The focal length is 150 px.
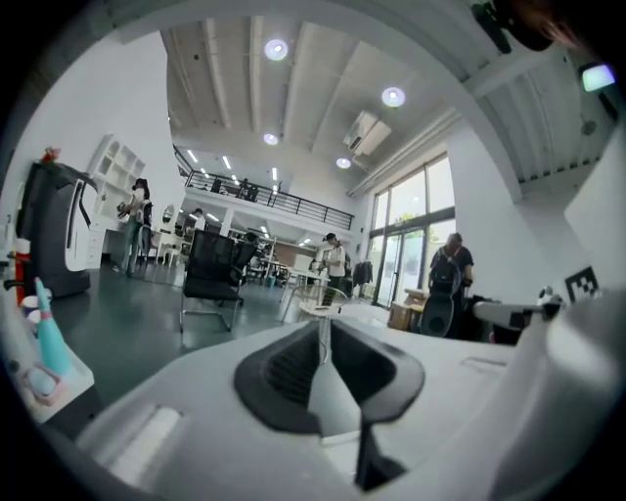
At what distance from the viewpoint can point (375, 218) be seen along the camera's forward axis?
5452 mm

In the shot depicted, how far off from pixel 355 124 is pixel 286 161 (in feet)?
10.765

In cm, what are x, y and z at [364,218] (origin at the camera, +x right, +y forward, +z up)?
(175.4, 557.2, 112.2)

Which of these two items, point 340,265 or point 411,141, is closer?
point 340,265

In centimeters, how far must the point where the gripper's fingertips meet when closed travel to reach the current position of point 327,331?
205.1

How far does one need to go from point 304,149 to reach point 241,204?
11.744 ft

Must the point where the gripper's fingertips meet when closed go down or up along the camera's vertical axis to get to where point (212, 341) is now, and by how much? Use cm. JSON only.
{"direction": "down", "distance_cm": 75.5}

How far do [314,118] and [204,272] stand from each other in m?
5.670

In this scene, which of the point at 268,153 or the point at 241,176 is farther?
the point at 241,176

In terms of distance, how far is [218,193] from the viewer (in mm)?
4910

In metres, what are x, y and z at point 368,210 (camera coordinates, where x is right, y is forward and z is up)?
(1.882, 5.450, 1.410)

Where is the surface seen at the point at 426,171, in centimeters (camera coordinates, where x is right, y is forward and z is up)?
(290.8, 321.8, 205.1)

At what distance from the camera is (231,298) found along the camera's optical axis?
1148 mm

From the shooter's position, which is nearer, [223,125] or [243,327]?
[243,327]

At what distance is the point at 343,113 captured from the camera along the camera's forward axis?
3.721m

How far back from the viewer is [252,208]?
5.020m

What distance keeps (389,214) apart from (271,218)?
4.162 m

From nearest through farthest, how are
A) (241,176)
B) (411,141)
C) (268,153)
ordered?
(411,141) < (268,153) < (241,176)

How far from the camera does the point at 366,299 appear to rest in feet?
15.568

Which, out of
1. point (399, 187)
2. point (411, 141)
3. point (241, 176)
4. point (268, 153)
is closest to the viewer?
point (411, 141)

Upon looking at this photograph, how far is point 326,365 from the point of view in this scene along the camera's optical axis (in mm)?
1094

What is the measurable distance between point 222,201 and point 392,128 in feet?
20.557

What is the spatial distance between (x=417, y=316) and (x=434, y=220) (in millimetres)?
2211

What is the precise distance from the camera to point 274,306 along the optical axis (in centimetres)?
234.9

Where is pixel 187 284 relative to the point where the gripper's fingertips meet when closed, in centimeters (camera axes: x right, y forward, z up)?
(-112.6, 87.5, -26.0)

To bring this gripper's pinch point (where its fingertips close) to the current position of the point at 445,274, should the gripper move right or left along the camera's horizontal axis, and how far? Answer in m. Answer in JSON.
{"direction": "right", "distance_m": 1.225}

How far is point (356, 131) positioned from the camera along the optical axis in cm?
348.5
